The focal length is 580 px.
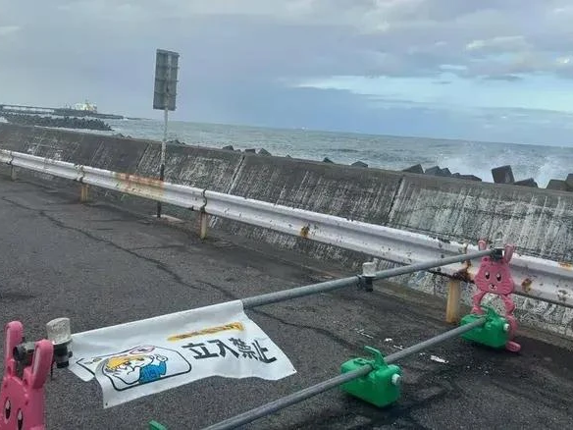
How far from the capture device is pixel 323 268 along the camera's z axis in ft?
25.7

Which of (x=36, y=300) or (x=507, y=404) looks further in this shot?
(x=36, y=300)

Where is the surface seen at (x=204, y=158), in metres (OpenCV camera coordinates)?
(-1.68, -1.16, 11.88)

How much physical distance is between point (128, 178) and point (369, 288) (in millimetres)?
7579

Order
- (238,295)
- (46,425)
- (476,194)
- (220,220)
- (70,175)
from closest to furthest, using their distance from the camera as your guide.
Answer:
(46,425)
(238,295)
(476,194)
(220,220)
(70,175)

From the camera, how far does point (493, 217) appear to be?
278 inches

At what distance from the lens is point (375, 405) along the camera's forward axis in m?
3.86

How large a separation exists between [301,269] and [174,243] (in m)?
2.17

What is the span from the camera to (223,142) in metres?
70.8

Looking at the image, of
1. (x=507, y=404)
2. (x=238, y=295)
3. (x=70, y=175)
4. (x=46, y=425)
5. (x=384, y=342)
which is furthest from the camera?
(x=70, y=175)

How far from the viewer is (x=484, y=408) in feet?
12.9

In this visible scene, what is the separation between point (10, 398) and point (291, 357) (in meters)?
2.52

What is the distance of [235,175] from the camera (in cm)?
1093

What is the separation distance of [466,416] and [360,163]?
41.0 ft

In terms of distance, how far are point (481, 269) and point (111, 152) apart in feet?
38.1

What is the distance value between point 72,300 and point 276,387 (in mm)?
2581

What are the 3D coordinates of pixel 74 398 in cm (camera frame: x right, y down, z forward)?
(-137, 118, 374)

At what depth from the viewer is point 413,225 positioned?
7.83 metres

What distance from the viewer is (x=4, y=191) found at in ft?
43.2

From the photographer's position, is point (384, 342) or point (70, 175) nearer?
point (384, 342)

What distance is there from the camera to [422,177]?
809 centimetres

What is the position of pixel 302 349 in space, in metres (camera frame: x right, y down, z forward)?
(0.14, 1.12, 4.80)
